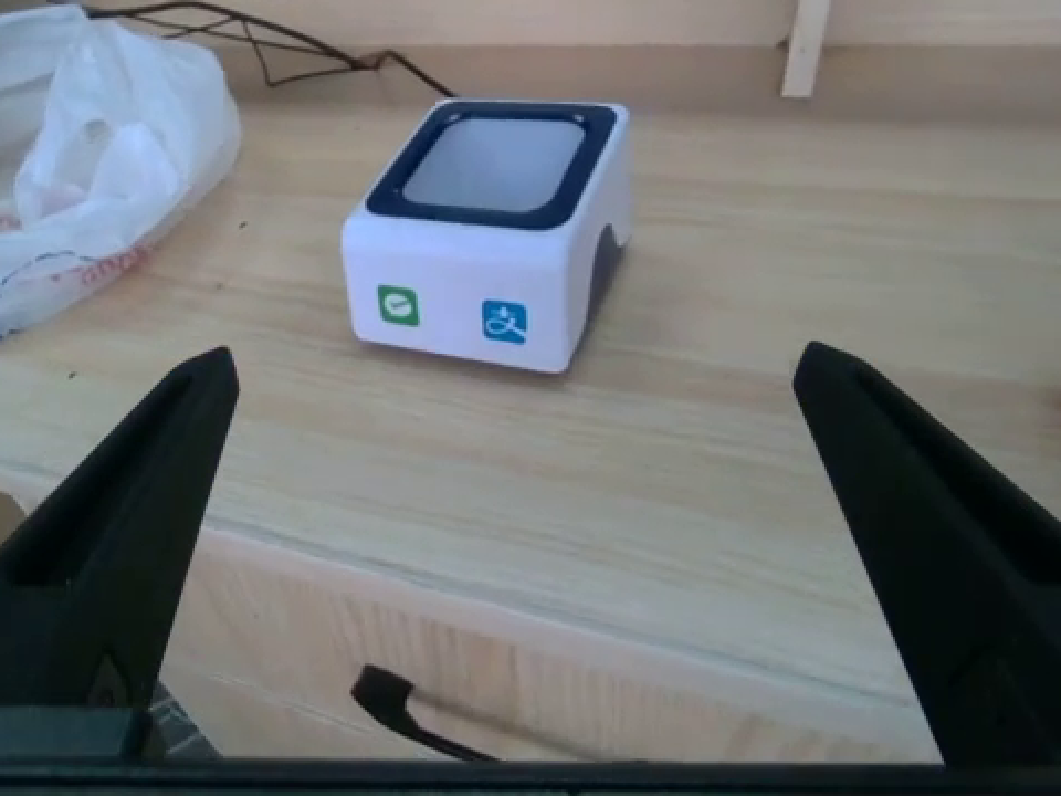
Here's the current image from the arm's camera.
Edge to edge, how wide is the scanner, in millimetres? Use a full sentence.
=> The width of the scanner is 126 mm.
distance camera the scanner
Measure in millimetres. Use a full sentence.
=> The distance from the camera to the scanner is 270 mm.
